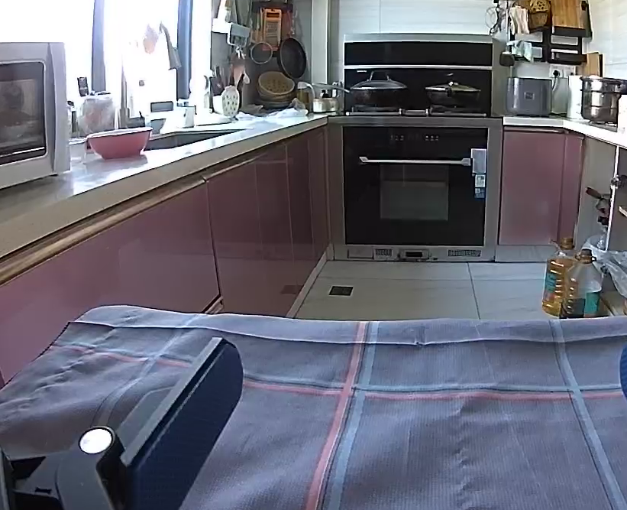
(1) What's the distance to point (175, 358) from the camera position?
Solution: 37.5 centimetres
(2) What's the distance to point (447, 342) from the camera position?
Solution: 37.9 centimetres
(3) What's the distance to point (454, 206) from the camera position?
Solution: 238.0 centimetres
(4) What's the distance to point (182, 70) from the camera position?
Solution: 225.4 centimetres
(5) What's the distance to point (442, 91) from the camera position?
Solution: 231.8 centimetres
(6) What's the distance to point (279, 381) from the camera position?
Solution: 35.9 centimetres
